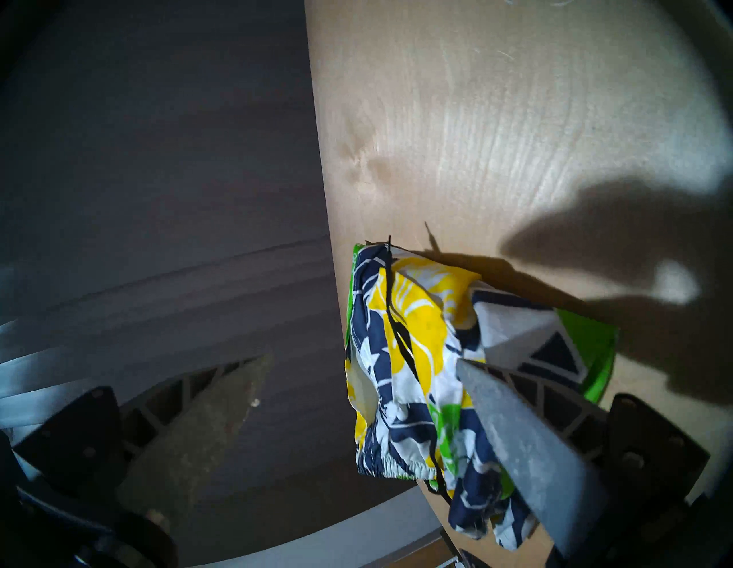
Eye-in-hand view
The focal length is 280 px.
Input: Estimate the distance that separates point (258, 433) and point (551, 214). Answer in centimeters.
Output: 176.2 cm
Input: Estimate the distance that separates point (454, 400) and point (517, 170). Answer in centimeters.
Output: 12.6 cm
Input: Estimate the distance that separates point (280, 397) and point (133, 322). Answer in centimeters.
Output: 77.4 cm
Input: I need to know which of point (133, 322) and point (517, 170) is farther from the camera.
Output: point (133, 322)
